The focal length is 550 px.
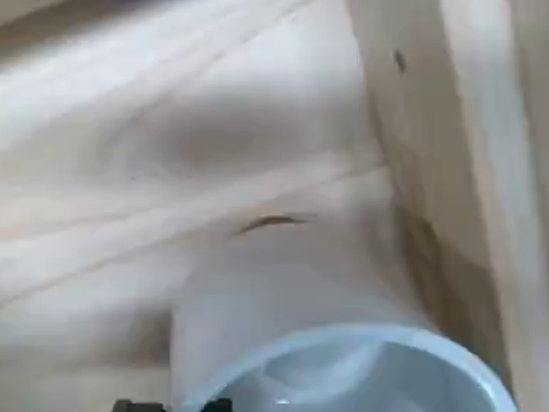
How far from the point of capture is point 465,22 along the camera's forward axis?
13.4 cm

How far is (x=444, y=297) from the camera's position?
0.21 m

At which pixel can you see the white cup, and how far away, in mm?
(361, 408), 200 mm

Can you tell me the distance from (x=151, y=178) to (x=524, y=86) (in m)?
0.14

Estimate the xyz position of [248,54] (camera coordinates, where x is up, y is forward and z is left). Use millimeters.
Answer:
(56, 212, 10)

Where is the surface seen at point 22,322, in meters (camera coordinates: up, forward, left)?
(-0.052, 0.233, 0.113)

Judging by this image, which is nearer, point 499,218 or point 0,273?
point 499,218

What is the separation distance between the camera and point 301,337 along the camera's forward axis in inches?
4.71

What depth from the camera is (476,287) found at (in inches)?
6.75

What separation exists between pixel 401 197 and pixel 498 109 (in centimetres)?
8.7

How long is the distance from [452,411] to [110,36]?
0.564 ft

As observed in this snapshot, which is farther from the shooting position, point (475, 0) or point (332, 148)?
point (332, 148)

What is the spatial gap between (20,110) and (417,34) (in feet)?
0.48

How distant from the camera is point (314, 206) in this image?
0.23 meters

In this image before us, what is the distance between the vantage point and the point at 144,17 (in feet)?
0.67

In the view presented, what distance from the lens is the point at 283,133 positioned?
0.22 meters

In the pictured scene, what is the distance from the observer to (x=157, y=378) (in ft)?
0.81
